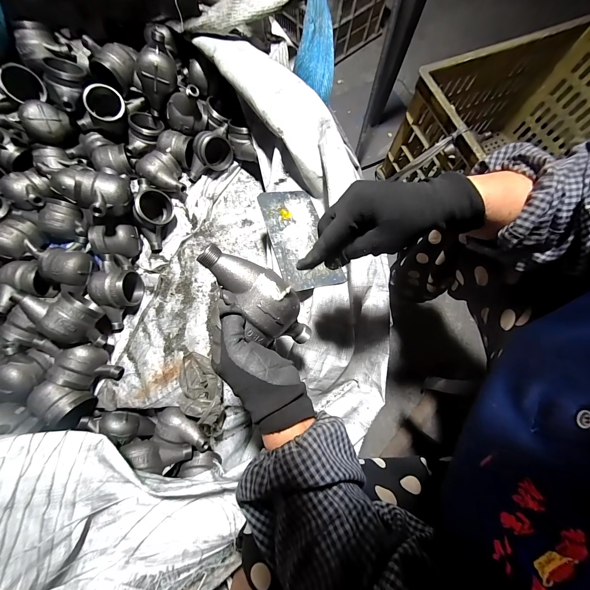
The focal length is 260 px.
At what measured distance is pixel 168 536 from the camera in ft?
1.114

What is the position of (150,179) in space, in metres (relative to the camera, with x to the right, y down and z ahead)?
(-0.339, -0.270, 0.619)

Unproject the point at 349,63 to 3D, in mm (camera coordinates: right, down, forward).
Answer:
(209, -884, 1007)

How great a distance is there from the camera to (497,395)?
233 millimetres

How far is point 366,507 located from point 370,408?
0.236 meters

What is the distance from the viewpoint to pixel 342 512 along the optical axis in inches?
8.21

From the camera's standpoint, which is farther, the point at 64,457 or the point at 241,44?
the point at 241,44

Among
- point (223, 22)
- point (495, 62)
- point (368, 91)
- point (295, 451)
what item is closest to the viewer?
point (295, 451)

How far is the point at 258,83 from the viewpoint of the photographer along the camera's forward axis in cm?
53.8

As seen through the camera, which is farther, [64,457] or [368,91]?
[368,91]

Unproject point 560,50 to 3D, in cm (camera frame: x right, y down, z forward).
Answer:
(67.8, -62.4, 67.4)

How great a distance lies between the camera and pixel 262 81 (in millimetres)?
540

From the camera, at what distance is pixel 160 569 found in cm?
32.9

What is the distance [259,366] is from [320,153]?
469mm

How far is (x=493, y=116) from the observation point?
2.734 ft

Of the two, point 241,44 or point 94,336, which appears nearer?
point 94,336

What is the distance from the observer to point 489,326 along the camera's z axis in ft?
1.254

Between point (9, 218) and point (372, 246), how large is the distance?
2.538ft

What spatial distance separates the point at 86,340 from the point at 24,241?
0.927 ft

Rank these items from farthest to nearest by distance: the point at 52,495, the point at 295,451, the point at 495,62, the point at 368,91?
the point at 368,91 > the point at 495,62 > the point at 52,495 > the point at 295,451

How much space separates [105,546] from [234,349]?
31.7 cm

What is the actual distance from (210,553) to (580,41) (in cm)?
132.5

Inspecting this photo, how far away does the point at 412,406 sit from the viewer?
2.213 feet
